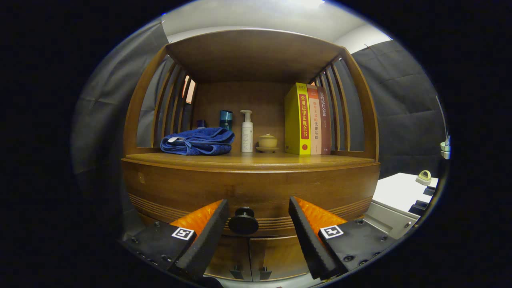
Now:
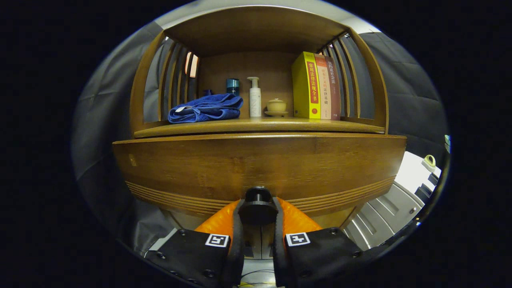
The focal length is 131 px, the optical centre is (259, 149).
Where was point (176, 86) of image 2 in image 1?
[172, 110]
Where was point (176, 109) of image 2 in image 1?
[168, 139]
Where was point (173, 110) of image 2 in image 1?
[165, 138]
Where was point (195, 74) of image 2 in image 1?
[190, 100]
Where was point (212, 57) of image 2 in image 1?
[209, 84]
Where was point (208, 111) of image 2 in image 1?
[199, 146]
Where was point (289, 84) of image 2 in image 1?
[281, 118]
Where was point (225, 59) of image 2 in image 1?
[221, 88]
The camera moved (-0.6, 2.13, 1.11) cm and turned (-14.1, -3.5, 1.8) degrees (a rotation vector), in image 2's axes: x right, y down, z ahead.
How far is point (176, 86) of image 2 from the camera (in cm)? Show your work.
Same point in image 1: (172, 110)
Lens distortion: too large to triangulate
Depth ≈ 36.4 cm
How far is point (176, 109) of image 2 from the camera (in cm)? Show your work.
Same point in image 1: (168, 139)
Lens distortion: too large to triangulate
Depth ≈ 27.4 cm
